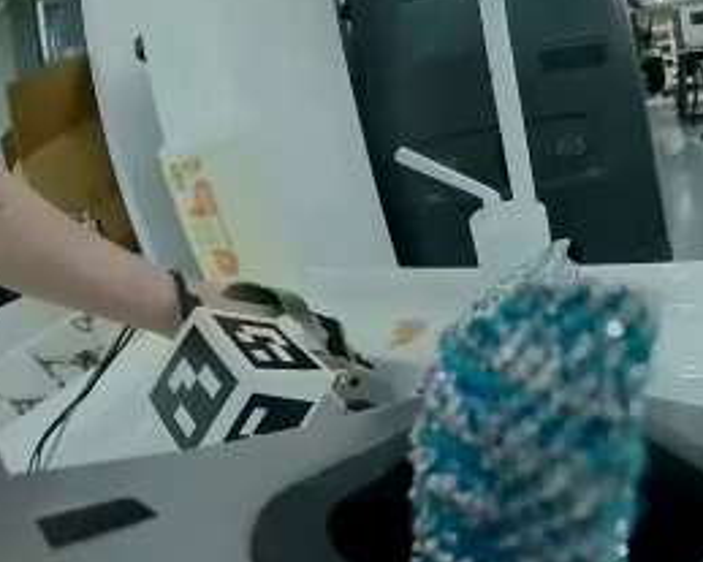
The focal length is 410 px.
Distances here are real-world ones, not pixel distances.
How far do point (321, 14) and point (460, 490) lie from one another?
741 millimetres

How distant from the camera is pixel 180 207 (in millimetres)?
481

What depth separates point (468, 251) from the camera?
76.6cm

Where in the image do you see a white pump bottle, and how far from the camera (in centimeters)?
(487, 213), 27.6 centimeters

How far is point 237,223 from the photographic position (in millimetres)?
453

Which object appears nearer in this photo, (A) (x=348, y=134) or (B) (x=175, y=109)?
(B) (x=175, y=109)

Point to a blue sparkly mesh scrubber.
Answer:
(519, 509)

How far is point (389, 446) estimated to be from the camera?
85mm

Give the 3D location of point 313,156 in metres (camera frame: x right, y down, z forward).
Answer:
(-0.065, -0.188, 0.649)

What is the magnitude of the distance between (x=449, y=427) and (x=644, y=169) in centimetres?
74.8

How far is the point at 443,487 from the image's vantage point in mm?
72

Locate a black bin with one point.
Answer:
[424,63]

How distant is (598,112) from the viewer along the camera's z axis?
56.5 centimetres

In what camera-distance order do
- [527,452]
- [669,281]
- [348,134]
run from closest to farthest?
[527,452] < [669,281] < [348,134]

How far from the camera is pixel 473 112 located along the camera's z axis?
64.7 cm

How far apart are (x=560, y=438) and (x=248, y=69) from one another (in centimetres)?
60.4

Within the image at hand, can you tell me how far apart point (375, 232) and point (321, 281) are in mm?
272

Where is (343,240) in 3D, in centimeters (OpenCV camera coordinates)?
(-1.4, -6.6, 70.5)

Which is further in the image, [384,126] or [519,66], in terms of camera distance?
[384,126]

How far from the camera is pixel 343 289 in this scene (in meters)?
0.497
